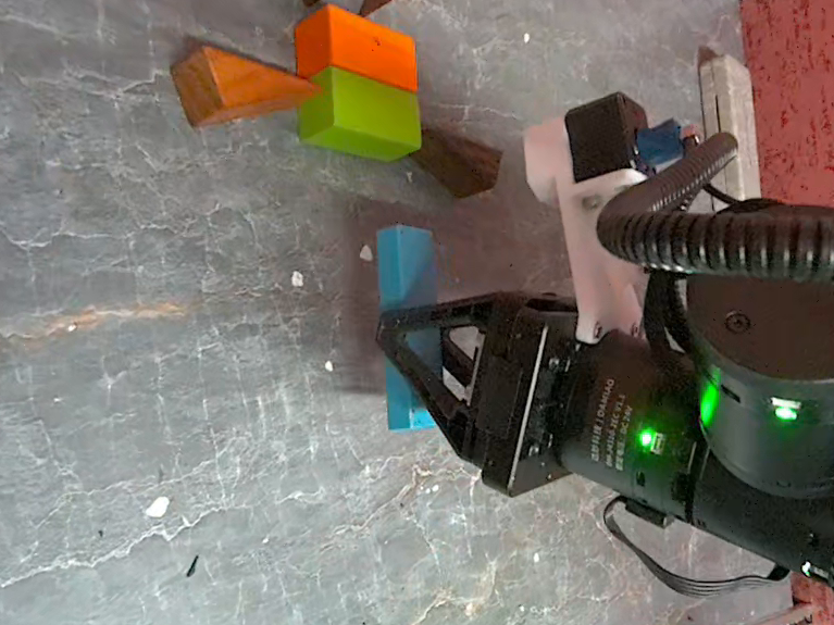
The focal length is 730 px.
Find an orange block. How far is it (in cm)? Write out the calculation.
Location: (340, 42)
Opposite edges: (294, 38), (414, 55)
Size in the image = √((414 - 294)² + (55 - 38)²) = 121 px
Actual size ≈ 6.4 cm
Depth = focal length · actual size / size in the image = 730 · 6.4 / 121 = 38.6 cm
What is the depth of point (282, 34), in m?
0.379
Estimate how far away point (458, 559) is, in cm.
41.6
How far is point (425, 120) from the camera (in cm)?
45.4
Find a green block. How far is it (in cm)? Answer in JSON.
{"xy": [362, 120], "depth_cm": 37.3}
